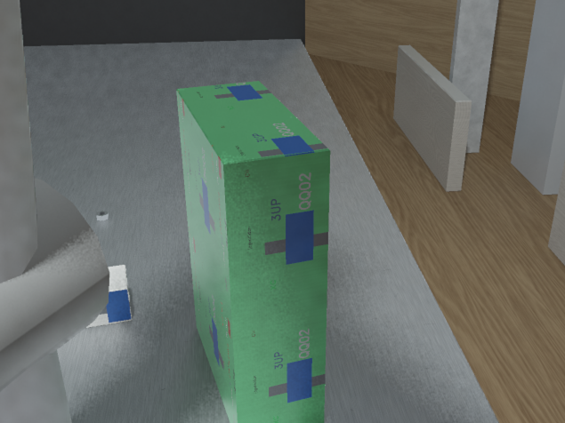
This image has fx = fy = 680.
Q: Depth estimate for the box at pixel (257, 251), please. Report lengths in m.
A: Roughly 0.424 m.
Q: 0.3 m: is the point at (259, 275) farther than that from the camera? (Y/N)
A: Y.
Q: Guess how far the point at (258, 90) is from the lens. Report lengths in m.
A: Roughly 0.516 m.
